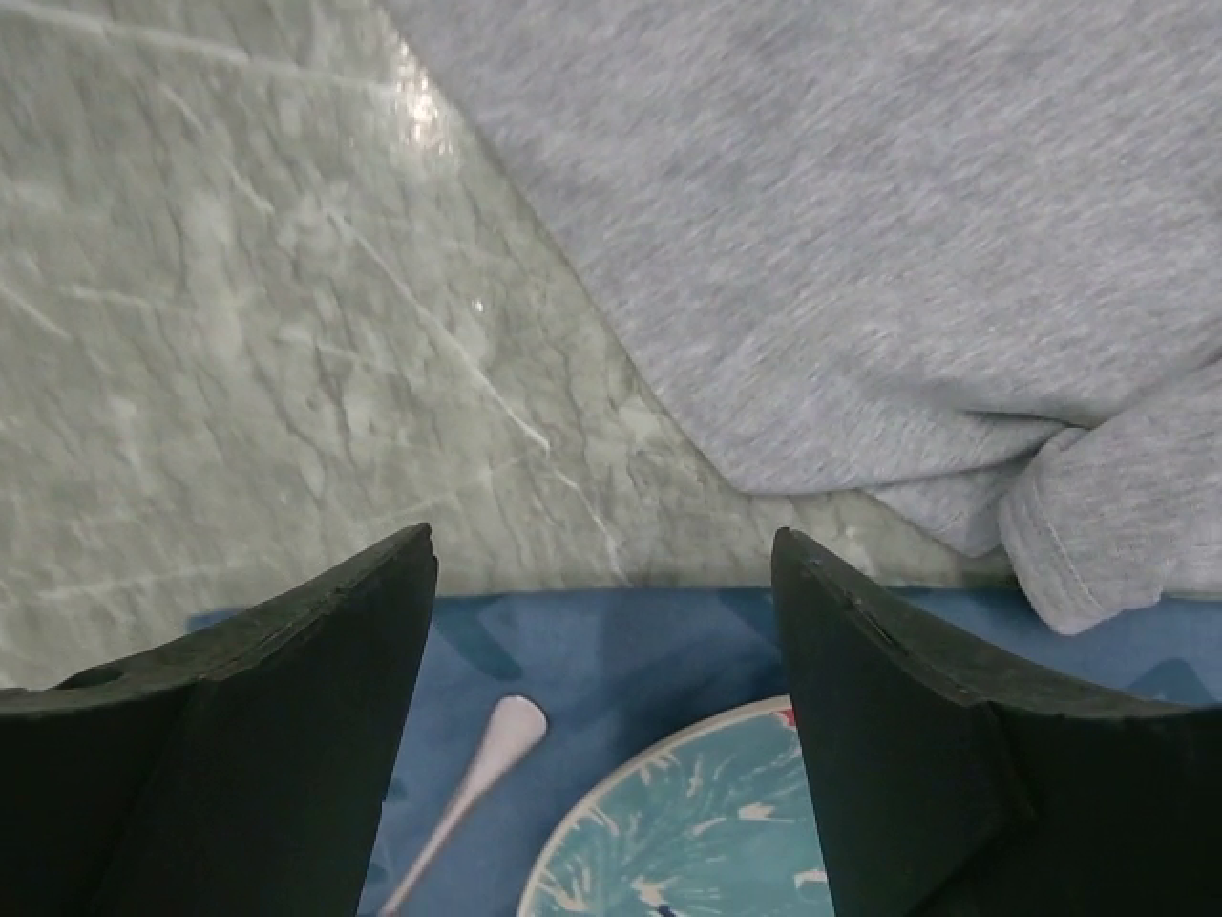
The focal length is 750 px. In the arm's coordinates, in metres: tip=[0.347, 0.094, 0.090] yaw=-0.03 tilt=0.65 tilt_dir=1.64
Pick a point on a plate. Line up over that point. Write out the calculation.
Plate: pixel (697, 830)
Going straight down, the gripper lands at: (629, 458)
Gap right in the picture ≈ 0.023 m
Gap up in the picture ≈ -0.116 m
Picture right, in the arm's axes = (cos(yaw), sin(yaw)) = (cos(-0.03), sin(-0.03)) = (1.000, -0.030)
Picture up, in the arm's axes = (-sin(yaw), cos(yaw)) = (0.030, 1.000)
Move = gap right × picture right + gap up × picture up = 0.023 × (1.000, -0.030) + (-0.116) × (0.030, 1.000) = (0.020, -0.117) m
New position = tip + move = (0.347, 0.094) + (0.020, -0.117) = (0.367, -0.023) m
Length of the move = √(0.020² + (-0.117)²) = 0.119 m
Lined up to begin with (within 0.02 m)? 0.119 ≥ 0.02, so no
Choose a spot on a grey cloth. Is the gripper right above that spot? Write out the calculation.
Grey cloth: pixel (898, 243)
Going straight down, the gripper lands at: (629, 458)
Gap right in the picture ≈ 0.073 m
Gap up in the picture ≈ 0.061 m
Picture right, in the arm's axes = (cos(yaw), sin(yaw)) = (cos(-0.03), sin(-0.03)) = (1.000, -0.030)
Picture up, in the arm's axes = (-sin(yaw), cos(yaw)) = (0.030, 1.000)
Move = gap right × picture right + gap up × picture up = 0.073 × (1.000, -0.030) + 0.061 × (0.030, 1.000) = (0.075, 0.059) m
New position = tip + move = (0.347, 0.094) + (0.075, 0.059) = (0.422, 0.153) m
Length of the move = √(0.075² + 0.059²) = 0.095 m
Lined up (within 0.02 m)? 0.095 ≥ 0.02, so no
